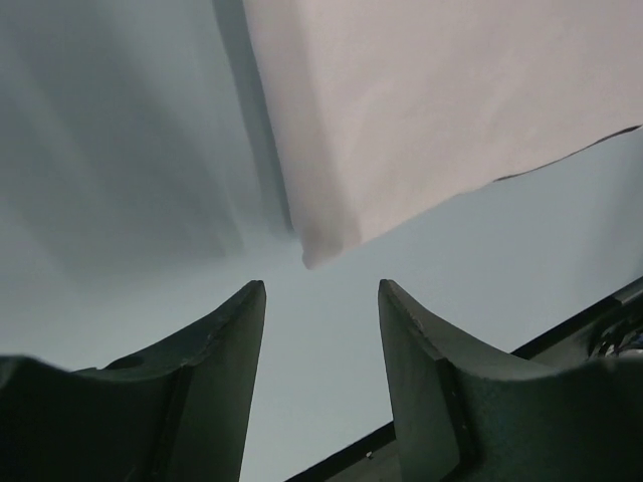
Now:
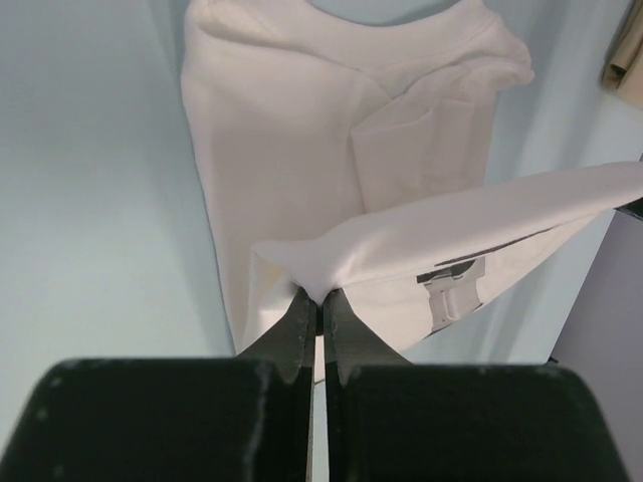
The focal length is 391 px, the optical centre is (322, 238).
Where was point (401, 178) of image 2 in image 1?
out of view
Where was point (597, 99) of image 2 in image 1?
out of view
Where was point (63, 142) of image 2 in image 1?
out of view
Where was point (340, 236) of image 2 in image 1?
moved
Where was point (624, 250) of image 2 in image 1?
out of view
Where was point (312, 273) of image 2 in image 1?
moved
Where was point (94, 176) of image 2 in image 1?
out of view
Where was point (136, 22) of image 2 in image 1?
out of view
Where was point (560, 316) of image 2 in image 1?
out of view
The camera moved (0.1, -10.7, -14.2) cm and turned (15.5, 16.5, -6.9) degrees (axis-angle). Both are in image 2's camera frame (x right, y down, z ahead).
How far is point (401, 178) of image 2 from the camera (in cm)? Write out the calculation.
Match in image 1: out of view, so can't triangulate
Depth ~ 27.1 cm
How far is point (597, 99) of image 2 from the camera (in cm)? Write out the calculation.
Match in image 1: out of view, so can't triangulate
Depth ~ 42.3 cm
